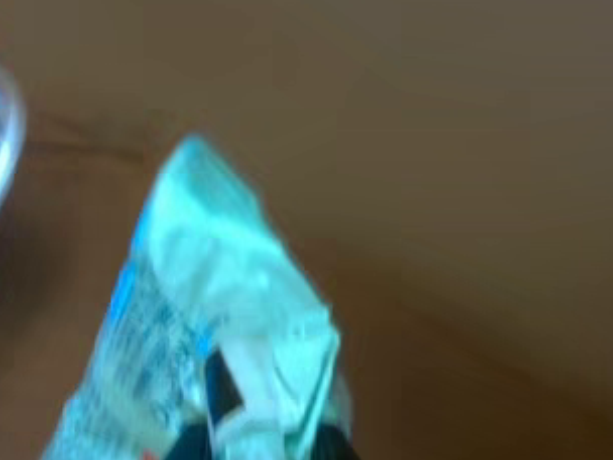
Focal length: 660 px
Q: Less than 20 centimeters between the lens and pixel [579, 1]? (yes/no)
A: No.
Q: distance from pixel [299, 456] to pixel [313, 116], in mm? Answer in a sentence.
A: Going straight from pixel [299, 456] to pixel [313, 116] covers 303 millimeters.
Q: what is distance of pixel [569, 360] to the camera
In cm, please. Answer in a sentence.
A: The camera sees pixel [569, 360] at a depth of 53.4 centimeters.
